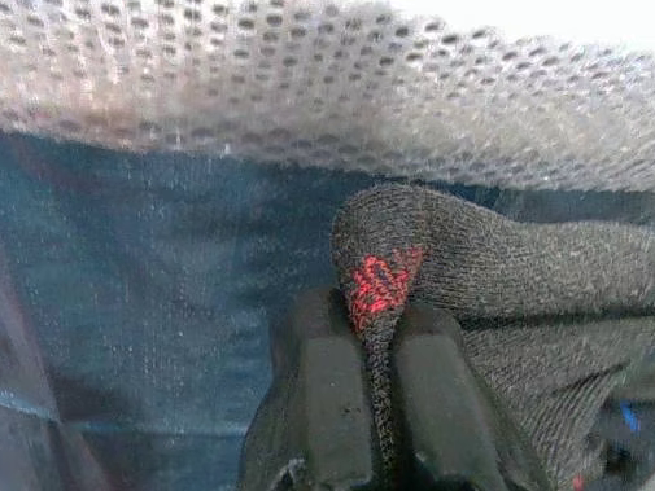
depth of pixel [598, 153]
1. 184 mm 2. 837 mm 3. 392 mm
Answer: 1
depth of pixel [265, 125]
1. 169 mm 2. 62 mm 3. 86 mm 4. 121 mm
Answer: 1
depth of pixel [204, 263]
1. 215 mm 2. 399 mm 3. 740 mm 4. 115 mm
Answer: 1
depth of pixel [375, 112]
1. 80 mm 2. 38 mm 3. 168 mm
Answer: 3
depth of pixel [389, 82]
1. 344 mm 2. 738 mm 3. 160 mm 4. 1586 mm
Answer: 3
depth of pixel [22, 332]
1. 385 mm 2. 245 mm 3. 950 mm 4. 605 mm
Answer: 2
